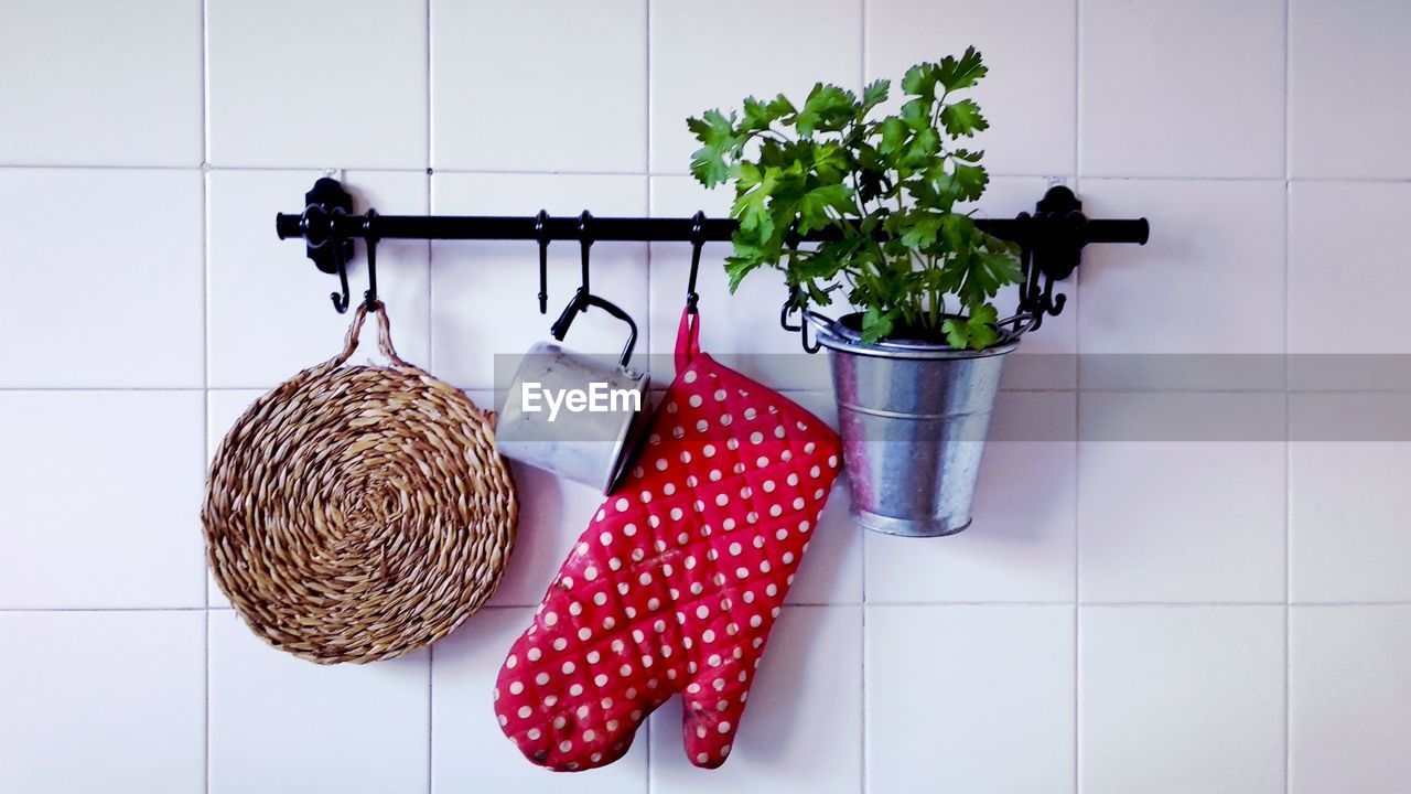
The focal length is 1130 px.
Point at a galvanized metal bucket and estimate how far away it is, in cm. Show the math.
Location: (911, 427)
Edge pixels: (857, 317), (933, 534)
Apparent size = sqrt((933 - 857)^2 + (534 - 317)^2) = 230 px
Actual size: about 14.6 cm
Distance from the camera = focal length * actual size / apparent size = 1130 * 14.6 / 230 = 71.7 cm
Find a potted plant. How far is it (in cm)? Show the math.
Location: (882, 272)
Edge pixels: (827, 86), (954, 532)
Apparent size = sqrt((954 - 827)^2 + (532 - 86)^2) = 464 px
Actual size: about 28.2 cm
Distance from the camera = focal length * actual size / apparent size = 1130 * 28.2 / 464 = 68.7 cm
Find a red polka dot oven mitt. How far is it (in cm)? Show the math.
Location: (671, 576)
Edge pixels: (562, 770), (777, 397)
Apparent size = sqrt((777 - 562)^2 + (770 - 397)^2) = 431 px
Actual size: about 28.9 cm
Distance from the camera = focal length * actual size / apparent size = 1130 * 28.9 / 431 = 75.8 cm
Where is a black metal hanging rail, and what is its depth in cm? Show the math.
Location: (1037, 234)
Edge pixels: (276, 226), (1143, 240)
Apparent size = sqrt((1143 - 276)^2 + (240 - 226)^2) = 867 px
Actual size: about 58.7 cm
Distance from the camera = focal length * actual size / apparent size = 1130 * 58.7 / 867 = 76.5 cm
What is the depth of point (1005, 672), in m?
0.82
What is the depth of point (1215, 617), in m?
0.83
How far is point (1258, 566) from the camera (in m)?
0.83
